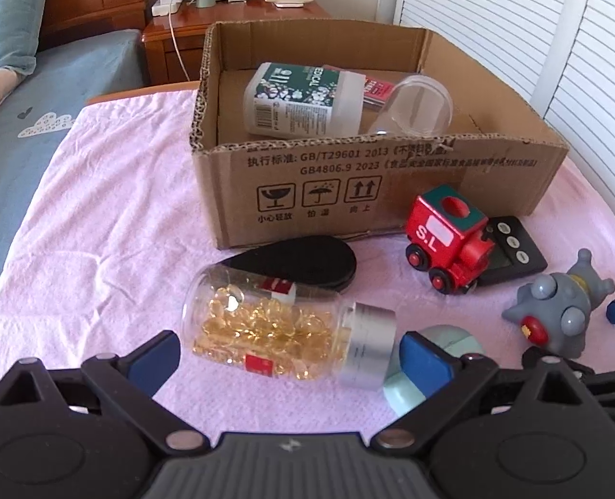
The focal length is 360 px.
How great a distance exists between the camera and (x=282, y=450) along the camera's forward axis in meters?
0.056

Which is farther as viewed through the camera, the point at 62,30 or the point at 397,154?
the point at 62,30

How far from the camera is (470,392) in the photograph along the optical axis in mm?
75

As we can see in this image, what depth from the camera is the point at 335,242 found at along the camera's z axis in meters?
0.214

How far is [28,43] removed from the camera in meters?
0.556

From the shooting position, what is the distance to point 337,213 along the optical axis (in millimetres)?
208

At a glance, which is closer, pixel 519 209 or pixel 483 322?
pixel 483 322

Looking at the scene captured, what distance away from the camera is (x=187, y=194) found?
247 mm

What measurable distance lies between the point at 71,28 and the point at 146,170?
0.902m

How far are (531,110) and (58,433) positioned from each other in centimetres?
32.7

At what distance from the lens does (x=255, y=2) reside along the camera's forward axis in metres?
0.848

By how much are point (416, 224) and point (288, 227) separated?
7.5 cm

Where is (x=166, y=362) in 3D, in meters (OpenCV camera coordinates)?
(-0.051, 0.041, 0.118)

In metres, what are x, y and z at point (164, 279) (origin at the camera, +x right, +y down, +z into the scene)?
(-0.085, 0.018, 0.202)

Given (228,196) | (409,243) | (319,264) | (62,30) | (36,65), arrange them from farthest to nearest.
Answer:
(62,30), (36,65), (409,243), (319,264), (228,196)

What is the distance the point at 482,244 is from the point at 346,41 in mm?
292

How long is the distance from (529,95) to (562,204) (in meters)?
0.484

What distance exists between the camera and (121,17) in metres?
0.741

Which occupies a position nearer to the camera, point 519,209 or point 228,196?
point 228,196

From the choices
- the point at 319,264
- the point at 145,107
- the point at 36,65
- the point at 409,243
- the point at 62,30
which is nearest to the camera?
the point at 319,264

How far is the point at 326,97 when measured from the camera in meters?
0.229

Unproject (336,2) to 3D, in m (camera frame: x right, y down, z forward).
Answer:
(0.113, -0.873, 1.047)

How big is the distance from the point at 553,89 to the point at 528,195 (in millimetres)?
468
